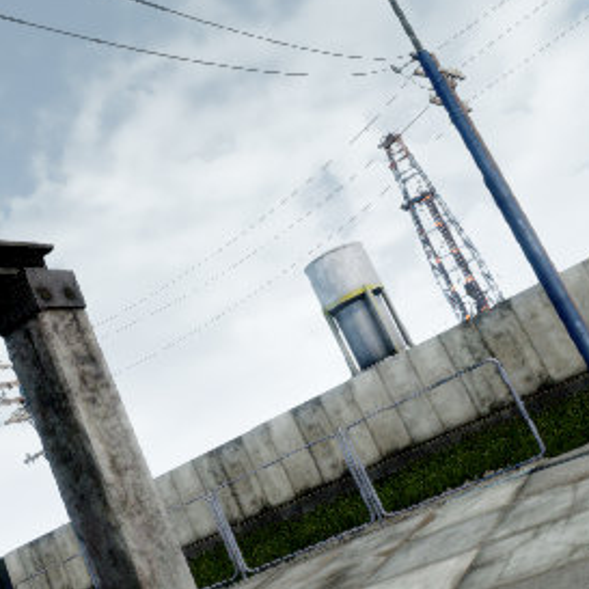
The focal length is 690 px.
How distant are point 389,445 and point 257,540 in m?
5.30

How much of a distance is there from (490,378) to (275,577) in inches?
402

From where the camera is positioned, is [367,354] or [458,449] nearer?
[458,449]

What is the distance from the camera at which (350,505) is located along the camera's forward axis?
62.2 ft

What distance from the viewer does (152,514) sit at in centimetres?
337

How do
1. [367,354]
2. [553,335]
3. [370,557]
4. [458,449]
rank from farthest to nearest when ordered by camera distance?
[367,354]
[553,335]
[458,449]
[370,557]

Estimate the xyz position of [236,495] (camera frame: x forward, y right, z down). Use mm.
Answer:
(25896, -2200, 7582)

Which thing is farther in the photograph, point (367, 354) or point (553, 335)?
point (367, 354)

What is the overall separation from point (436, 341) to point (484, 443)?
15.7 ft

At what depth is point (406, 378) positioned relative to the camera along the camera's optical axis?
74.9ft

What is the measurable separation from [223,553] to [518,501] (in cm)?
1380

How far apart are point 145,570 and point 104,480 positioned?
1.49ft

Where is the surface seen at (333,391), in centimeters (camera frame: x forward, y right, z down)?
(2403, 134, 342)

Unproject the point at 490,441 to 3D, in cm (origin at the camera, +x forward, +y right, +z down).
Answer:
(1778, 505, 381)

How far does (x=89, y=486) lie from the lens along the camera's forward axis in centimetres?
328

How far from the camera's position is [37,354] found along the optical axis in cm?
343

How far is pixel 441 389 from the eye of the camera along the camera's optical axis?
22287mm

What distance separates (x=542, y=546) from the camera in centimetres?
777

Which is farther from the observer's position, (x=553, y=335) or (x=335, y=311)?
(x=335, y=311)

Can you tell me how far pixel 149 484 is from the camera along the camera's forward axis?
346 centimetres

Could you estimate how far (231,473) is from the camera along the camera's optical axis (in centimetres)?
2598

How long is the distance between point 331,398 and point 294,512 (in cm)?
444

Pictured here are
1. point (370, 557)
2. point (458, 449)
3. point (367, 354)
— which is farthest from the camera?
point (367, 354)
